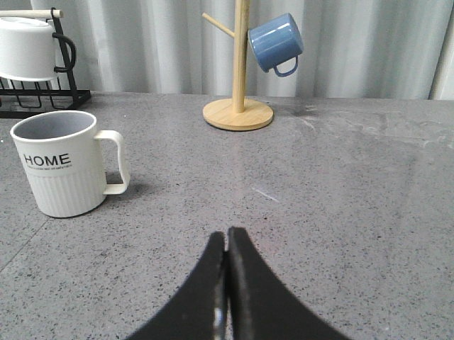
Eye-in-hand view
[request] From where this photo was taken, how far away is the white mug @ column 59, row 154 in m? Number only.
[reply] 0.343
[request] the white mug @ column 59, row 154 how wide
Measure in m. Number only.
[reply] 0.101
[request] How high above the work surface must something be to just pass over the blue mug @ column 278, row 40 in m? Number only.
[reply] 0.166
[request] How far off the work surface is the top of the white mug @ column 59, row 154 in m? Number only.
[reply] 0.095
